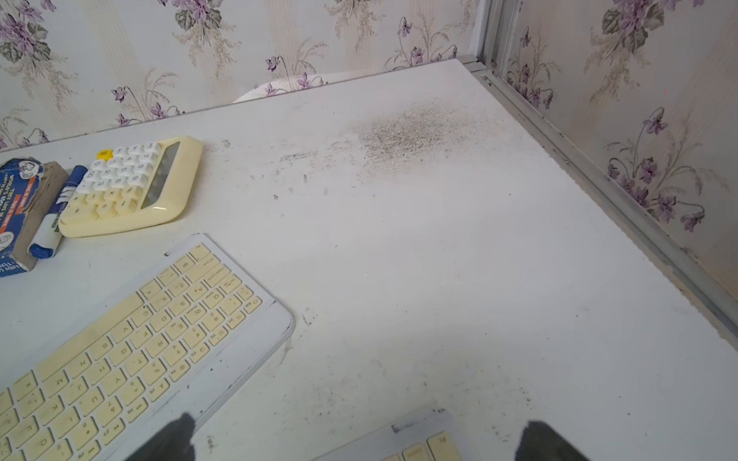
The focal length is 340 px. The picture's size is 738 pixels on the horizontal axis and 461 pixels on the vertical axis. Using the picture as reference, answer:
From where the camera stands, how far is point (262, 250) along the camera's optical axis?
31.6 cm

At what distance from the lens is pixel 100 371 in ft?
0.793

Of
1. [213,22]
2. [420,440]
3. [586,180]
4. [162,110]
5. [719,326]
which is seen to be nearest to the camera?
[420,440]

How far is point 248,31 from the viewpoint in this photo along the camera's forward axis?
0.504 m

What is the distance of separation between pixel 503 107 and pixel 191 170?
0.387 metres

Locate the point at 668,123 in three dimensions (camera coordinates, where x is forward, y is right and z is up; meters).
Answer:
(0.330, 0.272, 0.090)

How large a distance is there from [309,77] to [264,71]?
0.072m

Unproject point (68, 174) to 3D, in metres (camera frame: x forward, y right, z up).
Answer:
(0.407, -0.379, 0.066)

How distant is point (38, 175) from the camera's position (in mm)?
354

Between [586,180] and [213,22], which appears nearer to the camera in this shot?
[586,180]

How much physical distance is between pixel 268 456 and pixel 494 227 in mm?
252

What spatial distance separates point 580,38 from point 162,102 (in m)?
0.579

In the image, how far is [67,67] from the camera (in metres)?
0.471

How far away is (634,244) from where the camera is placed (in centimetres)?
30.4

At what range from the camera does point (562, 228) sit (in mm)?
317

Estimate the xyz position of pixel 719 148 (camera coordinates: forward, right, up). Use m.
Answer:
(0.297, 0.284, 0.062)

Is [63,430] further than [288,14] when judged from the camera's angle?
No

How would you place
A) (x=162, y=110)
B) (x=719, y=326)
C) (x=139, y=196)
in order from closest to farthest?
(x=719, y=326)
(x=139, y=196)
(x=162, y=110)

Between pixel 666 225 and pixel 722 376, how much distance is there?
0.158 meters

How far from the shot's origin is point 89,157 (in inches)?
16.97

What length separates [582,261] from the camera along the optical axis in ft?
0.960

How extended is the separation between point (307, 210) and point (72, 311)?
8.89 inches
